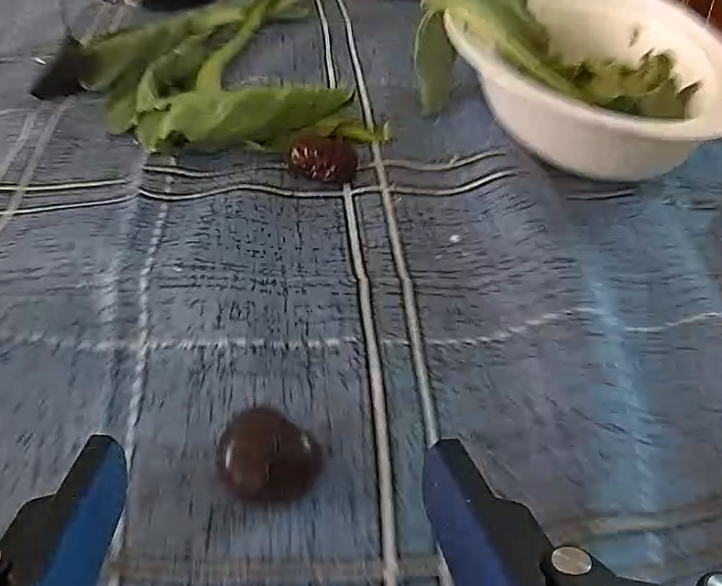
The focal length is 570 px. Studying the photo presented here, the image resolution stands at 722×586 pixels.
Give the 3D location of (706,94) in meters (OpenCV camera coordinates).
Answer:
(0.168, -0.092, 0.219)

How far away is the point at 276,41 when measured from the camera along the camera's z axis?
296 millimetres

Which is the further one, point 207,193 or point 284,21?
point 284,21

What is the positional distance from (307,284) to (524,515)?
0.11 m

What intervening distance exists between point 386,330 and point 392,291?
1.6 centimetres

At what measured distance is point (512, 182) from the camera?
0.729 feet

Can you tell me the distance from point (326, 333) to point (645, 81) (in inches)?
8.01

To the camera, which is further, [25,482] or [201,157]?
[201,157]

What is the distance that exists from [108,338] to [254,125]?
0.11 meters

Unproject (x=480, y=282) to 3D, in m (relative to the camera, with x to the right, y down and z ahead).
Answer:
(0.042, -0.004, 0.193)

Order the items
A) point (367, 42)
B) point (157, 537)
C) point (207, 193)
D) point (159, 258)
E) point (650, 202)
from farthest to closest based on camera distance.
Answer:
point (367, 42) → point (650, 202) → point (207, 193) → point (159, 258) → point (157, 537)

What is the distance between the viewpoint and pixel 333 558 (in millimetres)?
130

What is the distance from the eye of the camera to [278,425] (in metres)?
0.14

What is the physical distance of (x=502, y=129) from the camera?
249mm

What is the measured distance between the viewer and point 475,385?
0.543 feet

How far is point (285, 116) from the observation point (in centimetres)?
22.9

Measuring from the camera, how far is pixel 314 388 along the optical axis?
0.16 metres

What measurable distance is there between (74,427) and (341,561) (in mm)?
84

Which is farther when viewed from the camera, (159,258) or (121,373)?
(159,258)

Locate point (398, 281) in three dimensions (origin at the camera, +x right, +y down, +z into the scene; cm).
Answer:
(1.2, -0.4, 18.9)

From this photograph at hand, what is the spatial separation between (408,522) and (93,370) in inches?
4.01

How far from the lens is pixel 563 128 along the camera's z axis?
0.684 feet

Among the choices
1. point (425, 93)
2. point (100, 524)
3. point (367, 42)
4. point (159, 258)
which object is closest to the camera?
point (100, 524)
